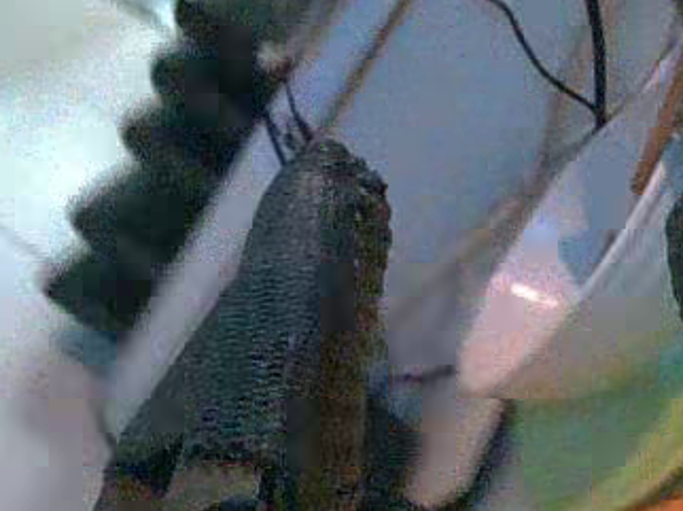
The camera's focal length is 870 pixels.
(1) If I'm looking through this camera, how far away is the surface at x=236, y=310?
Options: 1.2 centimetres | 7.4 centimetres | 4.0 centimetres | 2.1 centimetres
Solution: 7.4 centimetres
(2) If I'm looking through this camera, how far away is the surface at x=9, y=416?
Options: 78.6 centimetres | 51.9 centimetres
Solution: 78.6 centimetres
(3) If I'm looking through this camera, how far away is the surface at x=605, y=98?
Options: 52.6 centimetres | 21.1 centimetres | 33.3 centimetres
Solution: 52.6 centimetres
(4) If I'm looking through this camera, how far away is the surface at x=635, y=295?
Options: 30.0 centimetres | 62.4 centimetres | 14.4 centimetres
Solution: 30.0 centimetres
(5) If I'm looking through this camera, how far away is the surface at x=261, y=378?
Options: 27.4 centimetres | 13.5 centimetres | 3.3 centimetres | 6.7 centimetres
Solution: 6.7 centimetres
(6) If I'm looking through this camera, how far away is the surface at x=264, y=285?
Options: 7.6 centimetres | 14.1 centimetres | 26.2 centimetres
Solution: 7.6 centimetres
